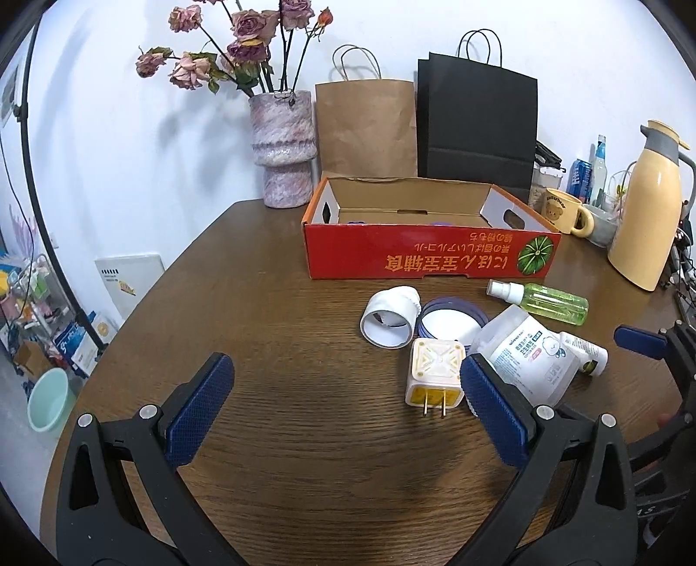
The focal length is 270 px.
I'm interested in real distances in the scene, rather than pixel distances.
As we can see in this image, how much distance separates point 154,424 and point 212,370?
0.116 ft

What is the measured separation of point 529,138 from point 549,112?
21.1 cm

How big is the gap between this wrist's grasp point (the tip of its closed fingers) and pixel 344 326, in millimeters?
117

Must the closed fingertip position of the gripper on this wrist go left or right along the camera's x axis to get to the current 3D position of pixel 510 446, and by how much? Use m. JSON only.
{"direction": "right", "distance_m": 0.050}

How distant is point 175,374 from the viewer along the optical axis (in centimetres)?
19.2

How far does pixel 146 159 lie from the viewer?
543mm

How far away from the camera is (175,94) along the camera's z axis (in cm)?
45.7

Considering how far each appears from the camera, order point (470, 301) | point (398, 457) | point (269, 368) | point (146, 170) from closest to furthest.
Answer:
1. point (398, 457)
2. point (269, 368)
3. point (470, 301)
4. point (146, 170)

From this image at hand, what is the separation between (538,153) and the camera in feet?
1.427

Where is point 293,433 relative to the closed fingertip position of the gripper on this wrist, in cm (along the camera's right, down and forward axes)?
(-3.6, 7.3, 2.7)

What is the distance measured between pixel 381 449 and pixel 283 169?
1.584 feet

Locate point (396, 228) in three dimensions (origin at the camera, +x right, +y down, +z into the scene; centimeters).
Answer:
(5.1, -4.8, 26.6)

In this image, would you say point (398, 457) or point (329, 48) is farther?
point (329, 48)

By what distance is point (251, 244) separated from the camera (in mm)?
398

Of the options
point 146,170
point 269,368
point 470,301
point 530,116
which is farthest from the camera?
point 146,170

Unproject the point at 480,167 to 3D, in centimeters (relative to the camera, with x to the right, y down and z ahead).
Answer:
(27.0, -21.7, 46.1)

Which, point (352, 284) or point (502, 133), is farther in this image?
point (502, 133)

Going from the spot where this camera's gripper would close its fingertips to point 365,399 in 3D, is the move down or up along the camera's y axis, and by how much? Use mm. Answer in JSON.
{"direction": "down", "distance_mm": 56}

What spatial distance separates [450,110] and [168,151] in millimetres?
680

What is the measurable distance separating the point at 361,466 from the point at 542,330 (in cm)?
16.9

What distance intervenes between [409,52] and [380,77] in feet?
0.304

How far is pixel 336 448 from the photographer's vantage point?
0.149 metres

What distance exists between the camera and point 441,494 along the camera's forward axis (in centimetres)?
11.5

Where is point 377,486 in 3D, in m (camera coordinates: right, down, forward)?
(0.019, 0.128, 0.125)

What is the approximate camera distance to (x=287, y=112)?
1.343ft

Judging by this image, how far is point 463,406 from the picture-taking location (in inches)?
6.61
